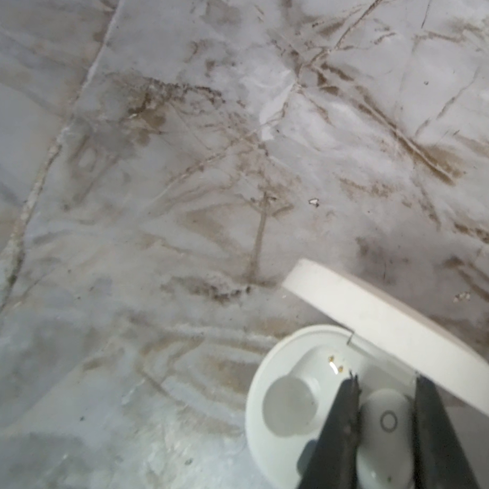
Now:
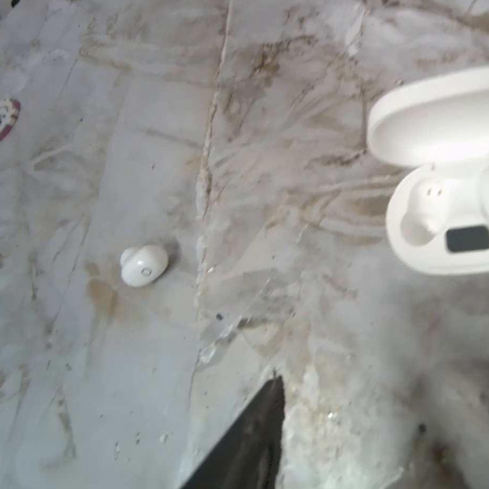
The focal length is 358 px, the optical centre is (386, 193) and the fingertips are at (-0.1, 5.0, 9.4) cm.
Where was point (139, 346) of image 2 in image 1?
out of view
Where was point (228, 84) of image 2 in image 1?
[87, 120]
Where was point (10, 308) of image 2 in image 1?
out of view
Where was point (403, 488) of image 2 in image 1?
out of view
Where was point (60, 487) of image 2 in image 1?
out of view
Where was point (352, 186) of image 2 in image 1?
[221, 337]
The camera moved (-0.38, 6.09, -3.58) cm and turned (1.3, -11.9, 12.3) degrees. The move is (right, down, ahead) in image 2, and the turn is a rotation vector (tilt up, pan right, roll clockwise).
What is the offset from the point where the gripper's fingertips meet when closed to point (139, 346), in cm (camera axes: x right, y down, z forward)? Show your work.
Same point in image 1: out of view, so can't triangulate
Estimated depth ≈ 17.4 cm
Right of the camera ≈ -12.0 cm
Down from the camera ≈ 7.0 cm
From the fingertips = (right, down, depth) - fingertips = (-12.0, 7.0, 17.4) - (-0.1, 5.0, 9.4) = (-11.9, 2.0, 8.0) cm
Between the fingers? no
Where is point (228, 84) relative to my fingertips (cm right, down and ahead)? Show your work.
Same point in image 1: (87, 120)
Lens distortion: small
Without the rotation = (87, 120) rotated by (-1.3, 11.9, -12.3) degrees = (190, 187)
Disparity in y = 187 - 84 = 103 px
Pixels from centre = 187 - 193 = -6 px
Depth = (focal length * move down - pixels from centre * move ahead) / disparity = (358 * 6.09 - (-6) * (-3.58)) / 103 = (2180.22 - 21.48) / 103 = 2158.74 / 103 = 21.0 cm
Right of the camera ≈ -9.3 cm
Down from the camera ≈ -6.0 cm
From the fingertips = (right, down, depth) - fingertips = (-9.3, -6.0, 21.0) - (-0.1, 5.0, 9.4) = (-9.2, -11.0, 11.6) cm
Between the fingers? no
